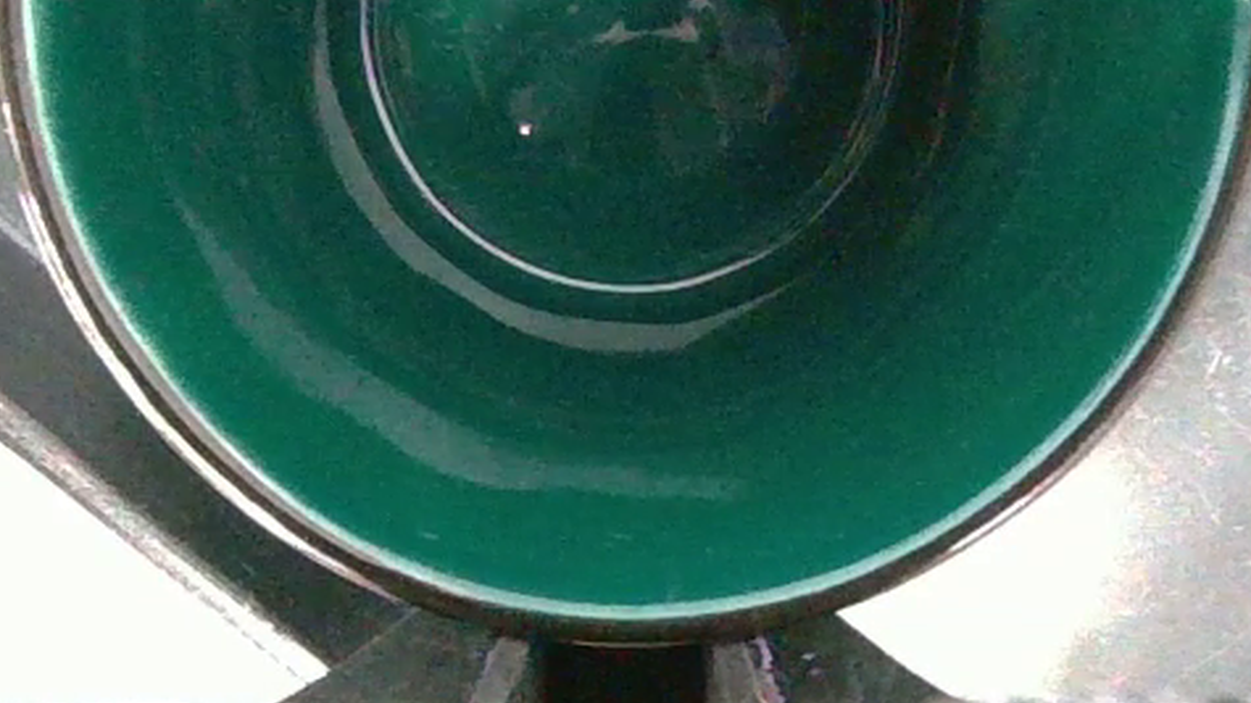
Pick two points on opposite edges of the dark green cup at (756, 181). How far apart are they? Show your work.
True size ≈ 9.1 cm
Edge pixels: (30, 181), (1233, 181)
Apparent size = 1233 − 30 = 1203 px
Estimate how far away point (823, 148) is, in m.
0.153
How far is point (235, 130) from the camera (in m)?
0.114
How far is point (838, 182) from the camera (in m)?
0.151
